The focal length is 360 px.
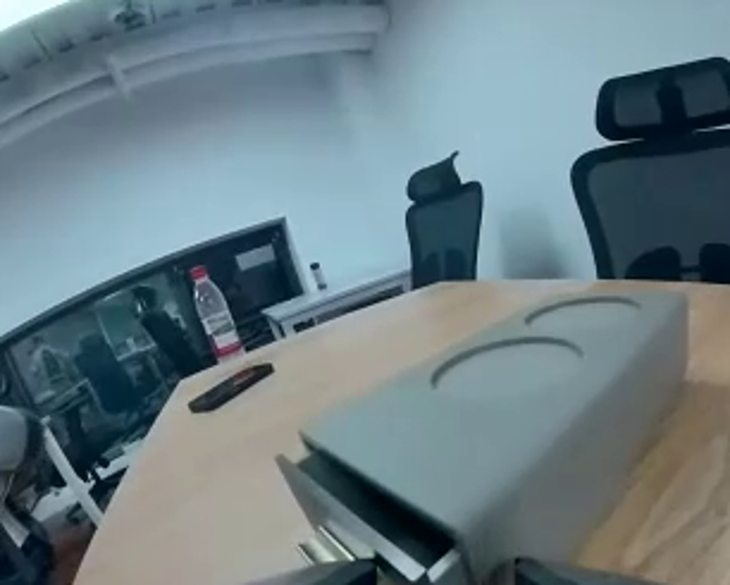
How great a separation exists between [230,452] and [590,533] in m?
0.337

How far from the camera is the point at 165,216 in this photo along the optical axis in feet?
8.638

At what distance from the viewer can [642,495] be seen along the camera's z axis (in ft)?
0.390

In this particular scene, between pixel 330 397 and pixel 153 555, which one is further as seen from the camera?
pixel 330 397

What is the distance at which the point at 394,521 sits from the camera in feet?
0.314

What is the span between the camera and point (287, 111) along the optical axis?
281.4 cm

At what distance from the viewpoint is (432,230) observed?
165.9 centimetres

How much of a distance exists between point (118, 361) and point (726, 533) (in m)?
3.302

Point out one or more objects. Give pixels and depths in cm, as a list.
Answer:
- drawer [366,502]: 11.1 cm

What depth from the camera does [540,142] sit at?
149.7 centimetres

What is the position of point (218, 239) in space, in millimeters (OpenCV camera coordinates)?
(-1097, -414, 2777)

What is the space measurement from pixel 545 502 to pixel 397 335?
509 millimetres

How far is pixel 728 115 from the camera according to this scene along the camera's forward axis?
0.541 meters

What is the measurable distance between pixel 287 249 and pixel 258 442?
2625 millimetres

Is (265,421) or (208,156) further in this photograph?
(208,156)

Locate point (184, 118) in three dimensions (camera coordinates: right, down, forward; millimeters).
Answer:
(-1340, -1316, 2638)

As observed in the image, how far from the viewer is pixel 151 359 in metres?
2.691

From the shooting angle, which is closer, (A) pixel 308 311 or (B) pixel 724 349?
(B) pixel 724 349
